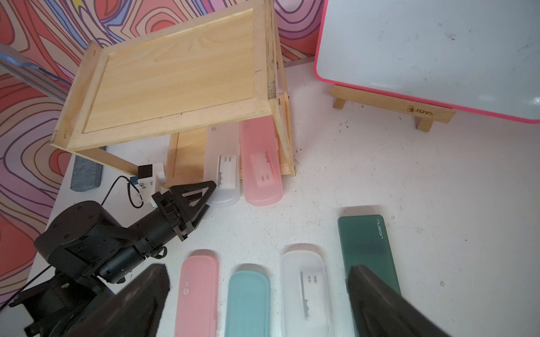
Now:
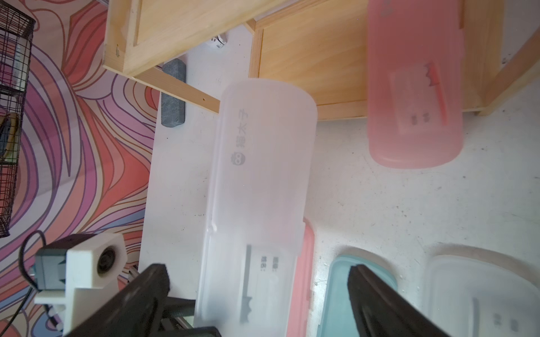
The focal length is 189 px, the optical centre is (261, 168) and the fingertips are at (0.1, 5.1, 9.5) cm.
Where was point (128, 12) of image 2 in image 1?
[78, 112]
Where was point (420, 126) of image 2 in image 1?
[266, 181]
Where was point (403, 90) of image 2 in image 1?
[257, 164]
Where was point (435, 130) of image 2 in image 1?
[272, 183]
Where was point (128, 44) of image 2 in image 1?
[75, 131]
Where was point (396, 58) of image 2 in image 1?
[253, 148]
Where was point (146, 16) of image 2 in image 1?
[96, 117]
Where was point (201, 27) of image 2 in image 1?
[141, 134]
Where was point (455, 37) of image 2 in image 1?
[274, 141]
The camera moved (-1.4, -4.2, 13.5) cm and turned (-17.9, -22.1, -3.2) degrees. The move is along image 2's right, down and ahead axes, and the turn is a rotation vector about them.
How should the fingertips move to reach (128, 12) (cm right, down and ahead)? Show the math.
In image 1: (78, 112)
Lens distortion: small
With the camera's turn undone = (78, 112) rotated by (17.9, 22.1, 3.2) degrees = (175, 55)
Parallax in x = 175 - 128 = 47 px
Pixels from centre = 175 - 261 = -86 px
Depth = (focal length · move right - pixels from centre · move ahead) / parallax = (189 · (-1.4) - (-86) · 13.5) / 47 = (-264.6 - (-1161)) / 47 = 896.4 / 47 = 19.1 cm
Right of the camera ≈ -13.4 cm
Down from the camera ≈ -14.7 cm
Offset = (right, down, depth) - fingertips = (-13.4, -14.7, 19.1) - (0.1, 5.1, 9.5) = (-13.5, -19.8, 9.6) cm
Would the fingertips close on that exact spot? no
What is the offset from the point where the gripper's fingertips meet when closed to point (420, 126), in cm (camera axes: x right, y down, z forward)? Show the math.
In image 1: (266, 181)
Lens distortion: small
With the camera's turn undone = (266, 181) rotated by (17.9, 22.1, 3.2) degrees = (347, 121)
Parallax in x = 347 - 420 = -73 px
Pixels from centre = 347 - 261 = 86 px
Depth = (focal length · move right - pixels from centre · move ahead) / parallax = (189 · (-1.4) - 86 · 13.5) / (-73) = (-264.6 - 1161) / (-73) = -1425.6 / (-73) = 19.5 cm
Right of the camera ≈ 16.5 cm
Down from the camera ≈ -4.0 cm
Offset = (right, down, depth) - fingertips = (16.5, -4.0, 19.5) - (0.1, 5.1, 9.5) = (16.4, -9.1, 10.0) cm
Would the fingertips close on that exact spot? no
